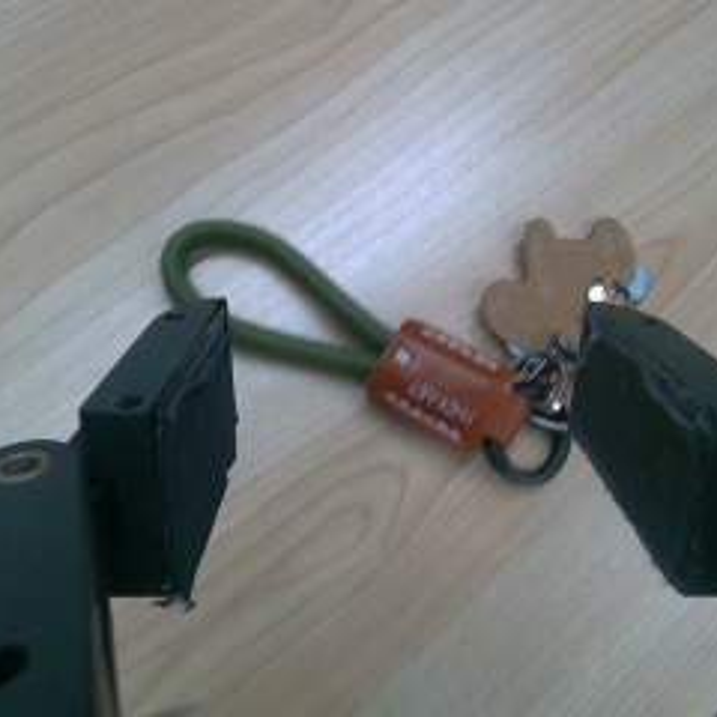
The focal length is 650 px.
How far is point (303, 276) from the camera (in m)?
0.178
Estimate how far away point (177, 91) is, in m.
0.194
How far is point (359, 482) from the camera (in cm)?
16.8
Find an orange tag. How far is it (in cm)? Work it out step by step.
Position in the image: (440, 383)
Edges: (382, 354), (521, 423)
Size in the image = √((521 − 382)² + (423 − 354)²) = 155 px
Actual size ≈ 4.0 cm
Distance = focal length × actual size / size in the image = 650 × 4.0 / 155 = 16.8 cm
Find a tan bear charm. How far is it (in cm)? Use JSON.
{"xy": [533, 306], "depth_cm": 18.7}
